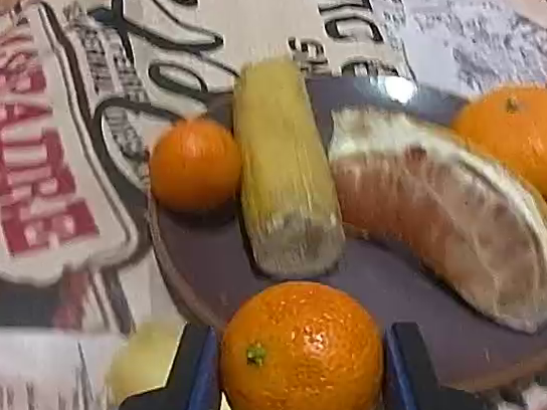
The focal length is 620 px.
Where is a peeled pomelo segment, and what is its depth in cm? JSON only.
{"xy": [412, 184], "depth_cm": 24.1}
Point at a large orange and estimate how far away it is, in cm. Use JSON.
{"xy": [301, 352], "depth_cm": 10.9}
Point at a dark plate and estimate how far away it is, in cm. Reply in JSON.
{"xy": [211, 274], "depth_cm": 23.0}
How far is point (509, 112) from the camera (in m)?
0.252
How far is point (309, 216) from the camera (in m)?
0.227
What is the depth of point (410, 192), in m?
0.242
